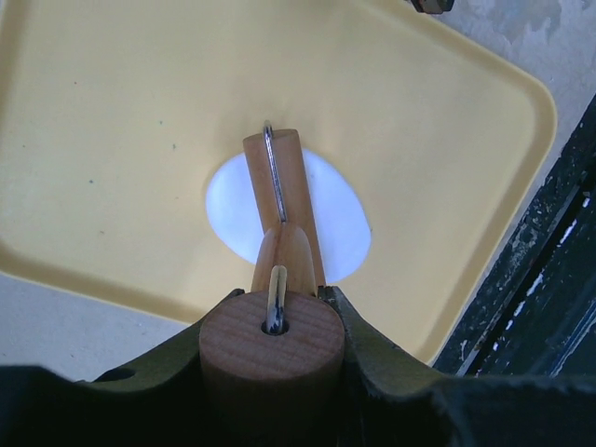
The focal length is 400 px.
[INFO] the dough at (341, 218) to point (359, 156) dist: 4 cm
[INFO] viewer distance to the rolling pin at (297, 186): 22 cm
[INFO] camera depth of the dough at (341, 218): 25 cm
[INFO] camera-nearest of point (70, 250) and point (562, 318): point (70, 250)
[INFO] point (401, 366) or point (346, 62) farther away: point (346, 62)
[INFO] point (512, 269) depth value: 31 cm
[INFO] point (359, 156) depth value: 25 cm
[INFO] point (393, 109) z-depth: 24 cm
